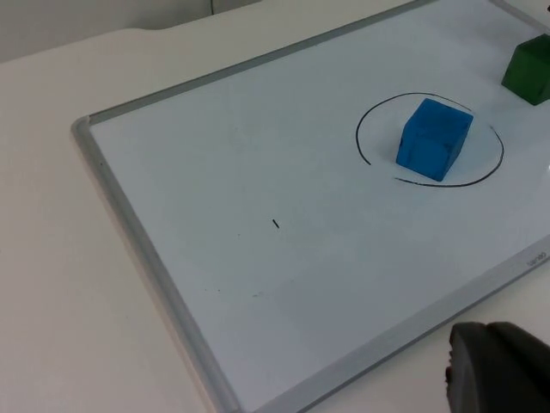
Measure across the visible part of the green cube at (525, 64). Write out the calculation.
Physical span: about 6.1 cm
Endpoints: (525, 42), (525, 100)
Apparent span = 100 - 42 = 58 px
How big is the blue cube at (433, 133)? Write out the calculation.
Physical span: about 6.8 cm
Endpoints: (418, 173), (445, 105)
Apparent span = sqrt((445 - 418)^2 + (173 - 105)^2) = 73 px
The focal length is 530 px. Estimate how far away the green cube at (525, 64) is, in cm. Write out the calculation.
Distance from the camera = focal length * physical span / apparent span = 530 * 6.1 / 58 = 55.7 cm
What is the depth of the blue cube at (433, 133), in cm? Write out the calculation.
Distance from the camera = focal length * physical span / apparent span = 530 * 6.8 / 73 = 49.4 cm
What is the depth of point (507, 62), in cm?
64.2
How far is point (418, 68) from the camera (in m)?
0.64
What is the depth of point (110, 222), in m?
0.49
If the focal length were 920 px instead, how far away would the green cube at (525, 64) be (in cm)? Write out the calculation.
Distance from the camera = focal length * physical span / apparent span = 920 * 6.1 / 58 = 96.8 cm
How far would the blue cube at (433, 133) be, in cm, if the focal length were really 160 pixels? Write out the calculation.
Distance from the camera = focal length * physical span / apparent span = 160 * 6.8 / 73 = 14.9 cm
